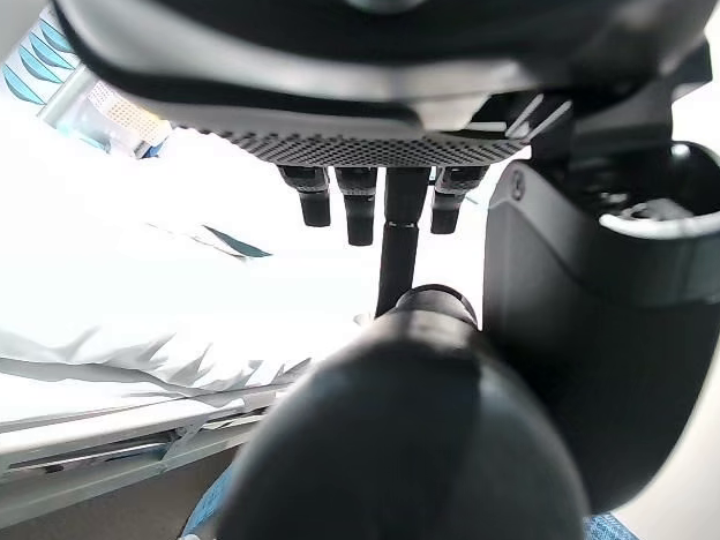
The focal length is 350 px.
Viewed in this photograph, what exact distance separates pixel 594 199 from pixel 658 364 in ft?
0.104

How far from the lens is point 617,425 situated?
0.213 feet

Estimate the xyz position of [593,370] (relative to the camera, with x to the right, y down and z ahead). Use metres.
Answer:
(0.045, 0.019, 0.064)

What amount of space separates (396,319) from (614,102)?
0.058m

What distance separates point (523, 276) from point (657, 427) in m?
0.038

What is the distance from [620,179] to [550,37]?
0.110 ft

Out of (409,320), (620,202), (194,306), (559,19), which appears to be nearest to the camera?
(559,19)

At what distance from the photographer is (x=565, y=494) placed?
0.058 m

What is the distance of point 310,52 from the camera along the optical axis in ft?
0.147

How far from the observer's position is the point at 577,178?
0.061m

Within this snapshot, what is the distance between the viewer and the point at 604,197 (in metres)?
0.060

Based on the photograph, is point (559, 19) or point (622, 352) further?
point (622, 352)

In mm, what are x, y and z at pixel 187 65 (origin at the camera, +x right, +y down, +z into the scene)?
(-23, -28, 49)

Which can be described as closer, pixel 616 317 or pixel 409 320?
pixel 616 317

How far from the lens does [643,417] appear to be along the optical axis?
63 mm

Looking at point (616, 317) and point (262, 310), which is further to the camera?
point (262, 310)

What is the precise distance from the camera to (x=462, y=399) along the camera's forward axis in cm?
6.1

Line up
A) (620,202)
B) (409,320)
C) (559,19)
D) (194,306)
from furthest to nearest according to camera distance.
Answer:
(194,306) → (409,320) → (620,202) → (559,19)

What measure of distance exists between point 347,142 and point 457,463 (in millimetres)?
64

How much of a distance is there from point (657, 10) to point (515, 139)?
1.39 inches

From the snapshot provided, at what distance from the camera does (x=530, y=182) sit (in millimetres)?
68

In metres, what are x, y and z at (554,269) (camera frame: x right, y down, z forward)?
(0.038, 0.000, 0.066)

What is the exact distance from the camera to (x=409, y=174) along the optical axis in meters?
0.132
